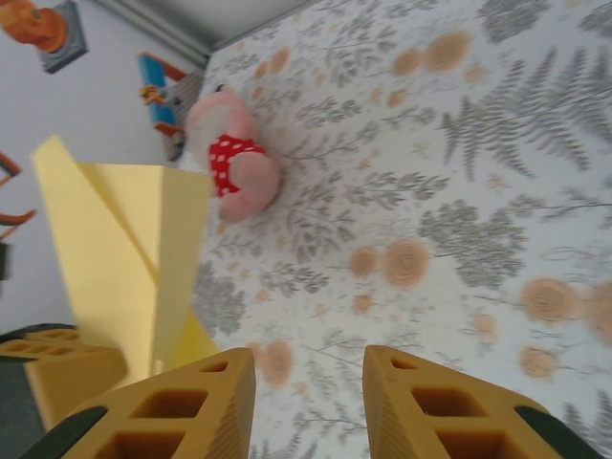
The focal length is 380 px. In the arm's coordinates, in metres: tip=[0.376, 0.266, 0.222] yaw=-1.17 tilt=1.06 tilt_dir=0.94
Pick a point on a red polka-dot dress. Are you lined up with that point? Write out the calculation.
Red polka-dot dress: pixel (224, 150)
Where the gripper would land, going straight down: (533, 374)
Gap right in the image ≈ -0.257 m
Gap up in the image ≈ 0.250 m
Image right, in the arm's axes = (cos(yaw), sin(yaw)) = (cos(-1.17), sin(-1.17)) = (0.390, -0.921)
Image up, in the arm's axes = (-sin(yaw), cos(yaw)) = (0.921, 0.390)
Move = gap right × image right + gap up × image up = -0.257 × (0.390, -0.921) + 0.250 × (0.921, 0.390) = (0.130, 0.334) m
New position = tip + move = (0.376, 0.266) + (0.130, 0.334) = (0.506, 0.600) m
Distance to move = √(0.130² + 0.334²) = 0.358 m
Lined up (within 0.02 m)? 0.358 ≥ 0.02, so no
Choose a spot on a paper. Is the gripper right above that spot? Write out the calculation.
Paper: pixel (126, 222)
Where the gripper would land, going straight down: (533, 374)
Gap right in the image ≈ -0.120 m
Gap up in the image ≈ 0.073 m
Image right, in the arm's axes = (cos(yaw), sin(yaw)) = (cos(-1.17), sin(-1.17)) = (0.390, -0.921)
Image up, in the arm's axes = (-sin(yaw), cos(yaw)) = (0.921, 0.390)
Move = gap right × image right + gap up × image up = -0.120 × (0.390, -0.921) + 0.073 × (0.921, 0.390) = (0.020, 0.139) m
New position = tip + move = (0.376, 0.266) + (0.020, 0.139) = (0.396, 0.405) m
Distance to move = √(0.020² + 0.139²) = 0.140 m
Lined up (within 0.02 m)? 0.140 ≥ 0.02, so no
